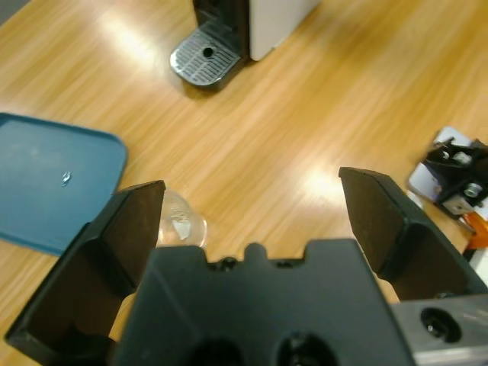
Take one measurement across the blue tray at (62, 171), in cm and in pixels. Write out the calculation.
Physical span ≈ 17.5 cm
Edge pixels: (41, 250), (65, 125)
Span in the image = √((65 − 41)² + (250 − 125)²) = 127 px
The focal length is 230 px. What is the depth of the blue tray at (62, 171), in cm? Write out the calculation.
Depth = focal length × physical span ÷ span in the image = 230 × 17.5 ÷ 127 = 31.7 cm
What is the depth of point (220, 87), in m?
0.329
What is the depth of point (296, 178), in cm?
30.9
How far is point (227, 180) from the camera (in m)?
0.309
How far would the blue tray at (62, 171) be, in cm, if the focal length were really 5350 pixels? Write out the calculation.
Depth = focal length × physical span ÷ span in the image = 5350 × 17.5 ÷ 127 = 737.2 cm
